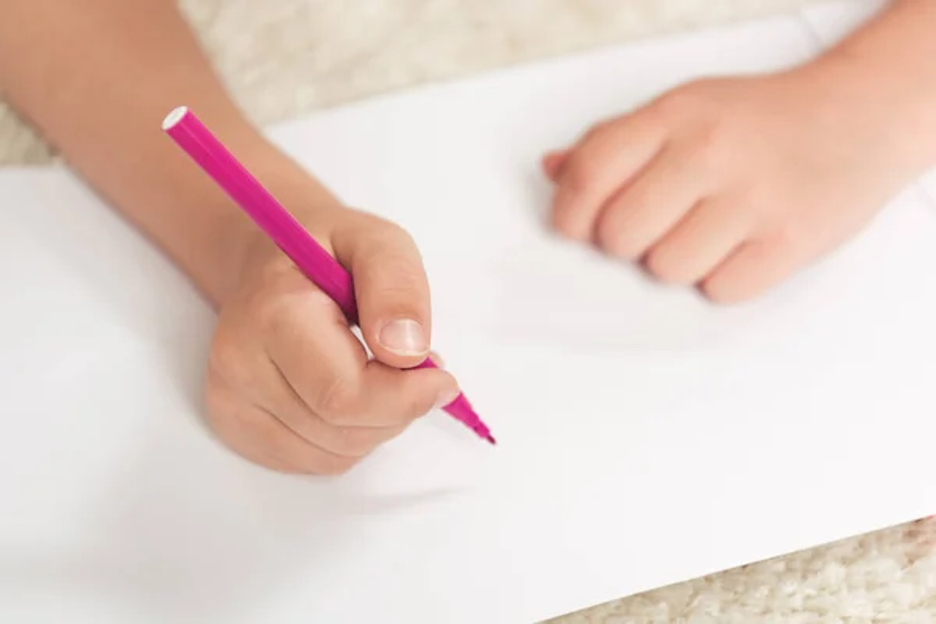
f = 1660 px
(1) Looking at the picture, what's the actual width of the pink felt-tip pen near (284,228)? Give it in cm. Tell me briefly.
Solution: Just about 0.8 centimeters.
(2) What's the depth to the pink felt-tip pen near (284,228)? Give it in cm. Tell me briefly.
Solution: 45.2 centimeters from the camera.
